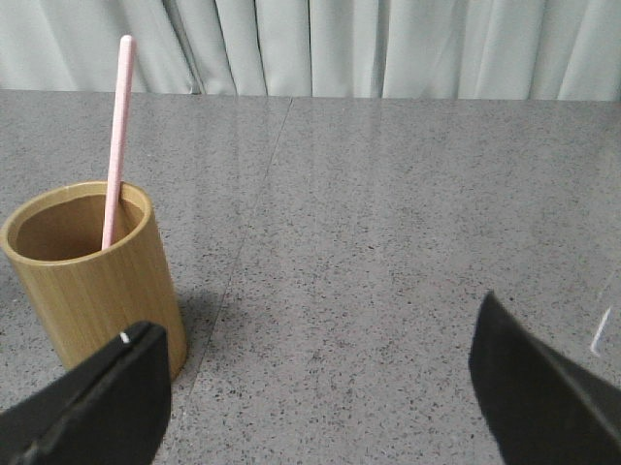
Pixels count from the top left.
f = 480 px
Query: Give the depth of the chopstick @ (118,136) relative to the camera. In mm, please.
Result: 292
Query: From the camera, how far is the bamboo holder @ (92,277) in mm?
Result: 257
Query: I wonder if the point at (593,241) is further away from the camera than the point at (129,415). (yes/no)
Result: yes
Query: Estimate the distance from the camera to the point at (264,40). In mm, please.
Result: 706
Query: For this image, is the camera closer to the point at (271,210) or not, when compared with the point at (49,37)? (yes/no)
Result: yes
